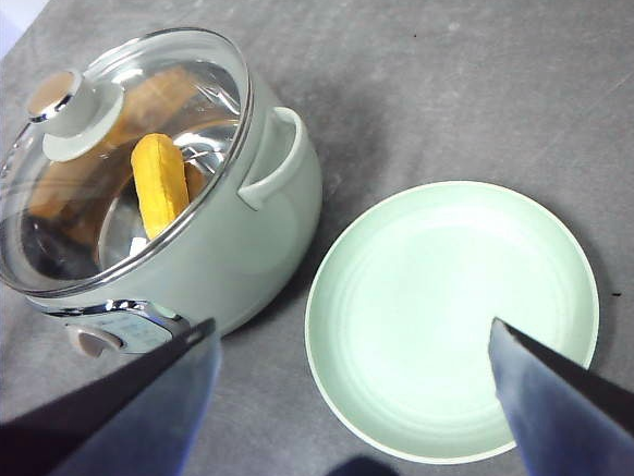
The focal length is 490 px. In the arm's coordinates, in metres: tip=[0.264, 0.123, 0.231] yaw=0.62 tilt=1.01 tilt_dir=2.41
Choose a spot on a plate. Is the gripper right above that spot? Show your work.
Plate: pixel (450, 319)
Spot straight below the gripper: (460, 462)
Error right in the image ≈ 0.003 m
Error up in the image ≈ 0.095 m
Image right, in the arm's axes = (cos(yaw), sin(yaw)) = (cos(0.62), sin(0.62)) = (0.814, 0.581)
Image up, in the arm's axes = (-sin(yaw), cos(yaw)) = (-0.581, 0.814)
Move = error right * image right + error up * image up = 0.003 * (0.814, 0.581) + 0.095 * (-0.581, 0.814) = (-0.053, 0.079) m
Target = tip + move = (0.264, 0.123) + (-0.053, 0.079) = (0.211, 0.202) m
Length of the move = sqrt((-0.053)^2 + 0.079^2) = 0.095 m
Lined up (within 0.02 m)? 0.095 >= 0.02, so no
